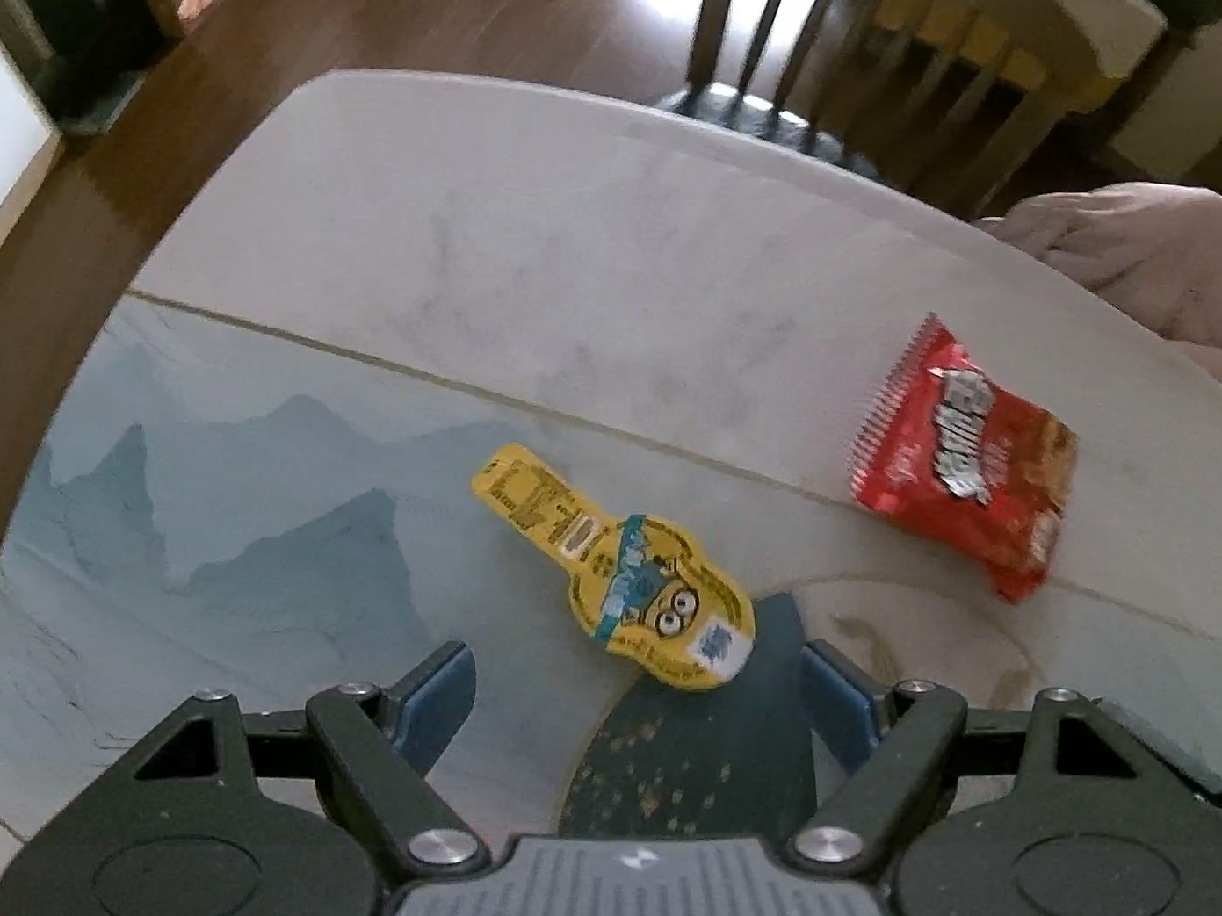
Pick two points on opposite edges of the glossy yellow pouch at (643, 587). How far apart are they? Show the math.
True span ≈ 12.5 cm
Endpoints: (490, 461), (740, 668)
Span in the image = sqrt((740 - 490)^2 + (668 - 461)^2) = 325 px
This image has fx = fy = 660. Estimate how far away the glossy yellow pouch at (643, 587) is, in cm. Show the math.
Distance = focal length * true span / span in the image = 660 * 12.5 / 325 = 25.4 cm
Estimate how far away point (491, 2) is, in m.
1.366
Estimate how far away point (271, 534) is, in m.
0.241
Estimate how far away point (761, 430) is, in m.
0.273
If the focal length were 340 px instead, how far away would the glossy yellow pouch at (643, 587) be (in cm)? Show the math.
Distance = focal length * true span / span in the image = 340 * 12.5 / 325 = 13.1 cm
